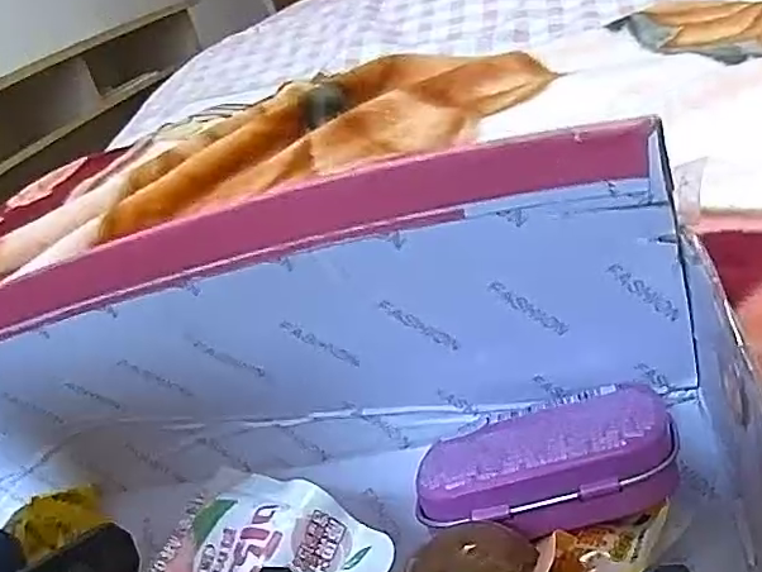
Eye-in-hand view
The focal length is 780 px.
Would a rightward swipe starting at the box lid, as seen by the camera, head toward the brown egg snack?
yes
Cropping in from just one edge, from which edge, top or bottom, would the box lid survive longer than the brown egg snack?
bottom
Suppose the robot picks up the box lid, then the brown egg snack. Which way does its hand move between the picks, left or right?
right
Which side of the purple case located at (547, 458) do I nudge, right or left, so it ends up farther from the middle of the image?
left
